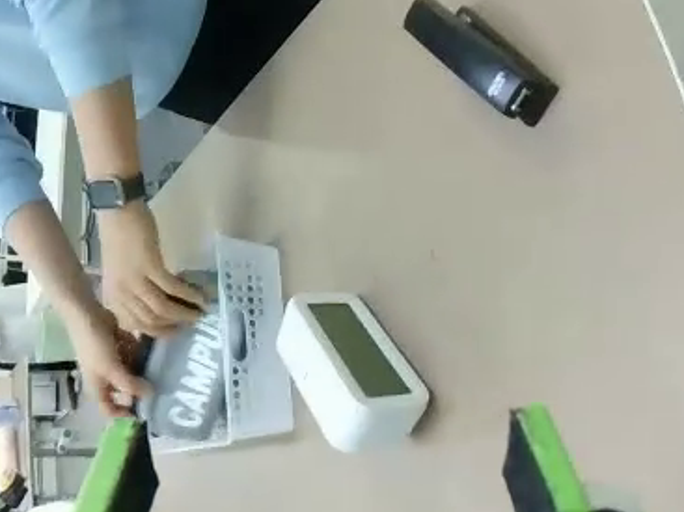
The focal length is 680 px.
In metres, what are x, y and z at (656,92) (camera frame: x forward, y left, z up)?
(0.355, -0.184, 0.093)

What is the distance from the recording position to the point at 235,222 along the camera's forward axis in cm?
81.1

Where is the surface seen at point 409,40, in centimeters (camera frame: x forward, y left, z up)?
(55.2, -5.9, 18.3)

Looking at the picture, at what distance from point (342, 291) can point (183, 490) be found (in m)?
0.475

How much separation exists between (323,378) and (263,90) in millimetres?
412

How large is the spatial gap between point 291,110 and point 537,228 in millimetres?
366

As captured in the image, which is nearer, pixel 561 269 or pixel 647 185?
pixel 647 185

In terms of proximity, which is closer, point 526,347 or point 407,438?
point 526,347

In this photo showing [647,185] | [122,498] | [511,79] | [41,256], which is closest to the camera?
[122,498]

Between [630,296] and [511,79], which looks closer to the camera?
[630,296]

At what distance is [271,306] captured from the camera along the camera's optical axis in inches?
26.87

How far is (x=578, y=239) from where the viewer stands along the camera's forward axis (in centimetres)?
40.0

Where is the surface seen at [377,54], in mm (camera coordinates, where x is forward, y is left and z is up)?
(591, -34, 182)

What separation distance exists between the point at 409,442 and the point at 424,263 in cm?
14.1

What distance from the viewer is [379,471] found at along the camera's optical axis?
543 mm

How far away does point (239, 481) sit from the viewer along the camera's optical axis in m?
0.758

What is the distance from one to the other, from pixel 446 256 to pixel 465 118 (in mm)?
104

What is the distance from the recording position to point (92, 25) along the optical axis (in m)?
0.597

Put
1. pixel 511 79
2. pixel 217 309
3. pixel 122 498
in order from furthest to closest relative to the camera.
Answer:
pixel 217 309
pixel 511 79
pixel 122 498

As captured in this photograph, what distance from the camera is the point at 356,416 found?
460 millimetres

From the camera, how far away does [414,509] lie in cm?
50.4

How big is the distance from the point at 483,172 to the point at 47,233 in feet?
1.850

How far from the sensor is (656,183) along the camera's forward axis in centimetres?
35.4
